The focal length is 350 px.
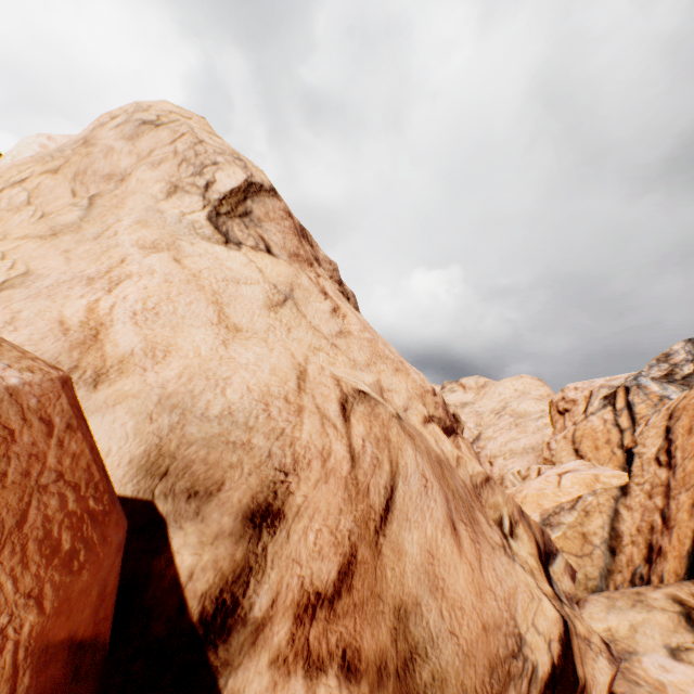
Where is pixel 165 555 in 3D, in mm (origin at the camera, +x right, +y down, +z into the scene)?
(-1507, 1732, 2879)

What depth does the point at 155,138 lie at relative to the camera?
873 centimetres

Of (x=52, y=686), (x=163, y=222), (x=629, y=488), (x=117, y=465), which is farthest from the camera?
(x=629, y=488)

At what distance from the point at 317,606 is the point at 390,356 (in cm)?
570

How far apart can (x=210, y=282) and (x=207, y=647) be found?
16.0 feet

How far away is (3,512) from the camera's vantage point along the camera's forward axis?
1.79 m

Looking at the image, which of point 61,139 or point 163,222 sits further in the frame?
point 61,139

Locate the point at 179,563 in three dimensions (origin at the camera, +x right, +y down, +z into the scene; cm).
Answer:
(-139, 179, 288)

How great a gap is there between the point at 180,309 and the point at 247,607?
3.81 meters

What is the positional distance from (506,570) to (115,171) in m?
11.2

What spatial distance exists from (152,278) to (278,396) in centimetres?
273

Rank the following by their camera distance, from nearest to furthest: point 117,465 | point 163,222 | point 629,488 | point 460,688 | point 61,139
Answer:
point 117,465, point 460,688, point 163,222, point 61,139, point 629,488

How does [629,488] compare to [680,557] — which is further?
[629,488]

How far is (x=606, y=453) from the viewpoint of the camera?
78.2ft

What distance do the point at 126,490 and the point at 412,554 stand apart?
3259mm

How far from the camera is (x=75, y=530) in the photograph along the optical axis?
204cm

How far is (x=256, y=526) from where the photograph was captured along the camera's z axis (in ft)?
10.9

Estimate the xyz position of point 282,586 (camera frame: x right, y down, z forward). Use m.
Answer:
(-0.58, 2.16, 3.13)

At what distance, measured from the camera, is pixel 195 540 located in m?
3.03

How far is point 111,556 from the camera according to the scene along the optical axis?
2186mm

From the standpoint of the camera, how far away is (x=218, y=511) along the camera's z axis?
3254 mm

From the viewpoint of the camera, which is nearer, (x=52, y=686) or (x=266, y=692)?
(x=52, y=686)

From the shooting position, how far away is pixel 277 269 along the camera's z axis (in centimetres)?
745
